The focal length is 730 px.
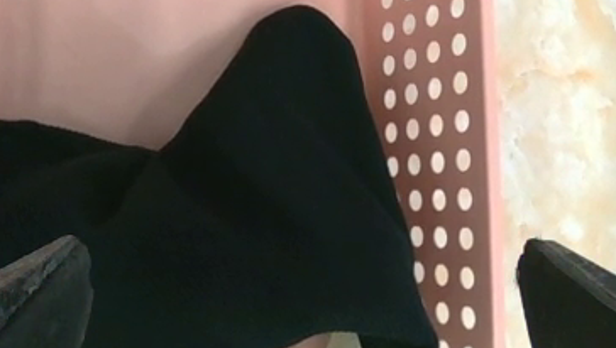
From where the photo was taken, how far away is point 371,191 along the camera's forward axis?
0.271 metres

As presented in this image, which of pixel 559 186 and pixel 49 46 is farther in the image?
pixel 559 186

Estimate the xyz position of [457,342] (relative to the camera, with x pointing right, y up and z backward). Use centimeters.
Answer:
(5.8, -6.4, -28.1)

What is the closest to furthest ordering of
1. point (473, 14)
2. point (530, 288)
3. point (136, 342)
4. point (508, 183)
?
point (530, 288)
point (136, 342)
point (473, 14)
point (508, 183)

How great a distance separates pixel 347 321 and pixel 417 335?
24 millimetres

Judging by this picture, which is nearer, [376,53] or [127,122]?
[127,122]

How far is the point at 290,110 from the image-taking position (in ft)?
0.903

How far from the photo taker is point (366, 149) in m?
0.284

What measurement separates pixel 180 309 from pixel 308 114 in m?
0.093

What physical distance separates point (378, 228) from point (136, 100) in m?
0.113

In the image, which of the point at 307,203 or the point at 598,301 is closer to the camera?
the point at 598,301

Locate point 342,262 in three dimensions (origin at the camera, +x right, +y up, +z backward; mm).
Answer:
(11, -28, -234)

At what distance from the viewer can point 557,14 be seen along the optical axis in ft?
1.306

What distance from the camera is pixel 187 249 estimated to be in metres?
0.224

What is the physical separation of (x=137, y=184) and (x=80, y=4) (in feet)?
0.300

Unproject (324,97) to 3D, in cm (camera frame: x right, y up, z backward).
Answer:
(0.7, 3.0, -28.6)

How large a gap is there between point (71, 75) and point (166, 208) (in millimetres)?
87

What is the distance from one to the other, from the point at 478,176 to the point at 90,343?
14.6 cm

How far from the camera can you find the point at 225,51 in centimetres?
31.1

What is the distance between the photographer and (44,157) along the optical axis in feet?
0.827

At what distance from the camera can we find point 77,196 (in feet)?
0.755

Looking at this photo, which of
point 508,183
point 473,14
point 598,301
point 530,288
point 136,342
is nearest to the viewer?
point 598,301

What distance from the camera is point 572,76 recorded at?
15.77 inches
